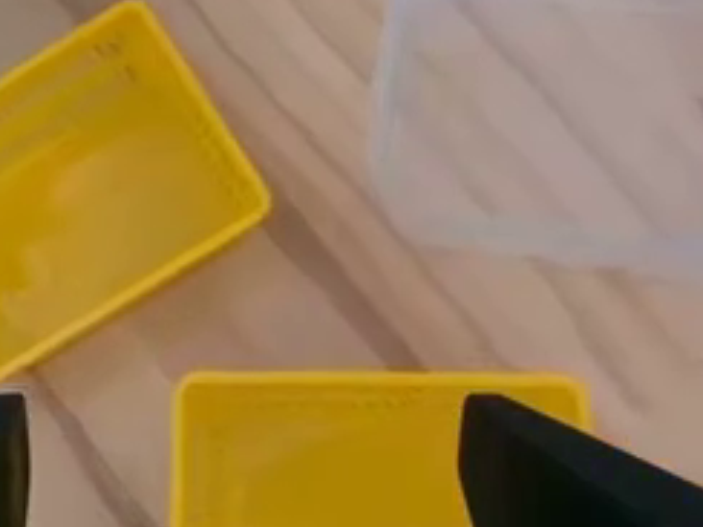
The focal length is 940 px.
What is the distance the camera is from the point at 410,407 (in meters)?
0.40

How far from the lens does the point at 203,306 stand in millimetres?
418

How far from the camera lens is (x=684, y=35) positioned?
44.5 centimetres

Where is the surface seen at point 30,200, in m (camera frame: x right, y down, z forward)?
(-0.153, -0.030, 0.425)

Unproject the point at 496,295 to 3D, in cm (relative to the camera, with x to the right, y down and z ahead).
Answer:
(6.0, 1.4, 42.2)

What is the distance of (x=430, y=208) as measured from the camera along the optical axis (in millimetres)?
429

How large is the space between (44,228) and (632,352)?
264 mm

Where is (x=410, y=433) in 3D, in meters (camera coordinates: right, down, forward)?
(0.023, 0.072, 0.404)

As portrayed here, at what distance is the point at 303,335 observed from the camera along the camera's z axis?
41.7 centimetres

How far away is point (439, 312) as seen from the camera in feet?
1.38

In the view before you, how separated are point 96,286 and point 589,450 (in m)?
0.35

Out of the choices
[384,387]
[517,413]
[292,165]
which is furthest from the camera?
[292,165]

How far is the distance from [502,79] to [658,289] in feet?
0.37

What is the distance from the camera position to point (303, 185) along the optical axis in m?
0.43

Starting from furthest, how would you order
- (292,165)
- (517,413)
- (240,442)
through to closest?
(292,165), (240,442), (517,413)

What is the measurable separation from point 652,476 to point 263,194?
11.47 inches

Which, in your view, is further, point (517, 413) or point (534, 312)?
point (534, 312)

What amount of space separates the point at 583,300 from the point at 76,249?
0.23 m

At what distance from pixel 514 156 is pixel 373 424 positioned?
134mm

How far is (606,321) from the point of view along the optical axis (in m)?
0.42

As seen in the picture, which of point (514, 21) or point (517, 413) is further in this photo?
point (514, 21)

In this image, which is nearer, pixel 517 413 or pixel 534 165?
pixel 517 413

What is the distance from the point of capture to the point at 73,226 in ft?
1.39
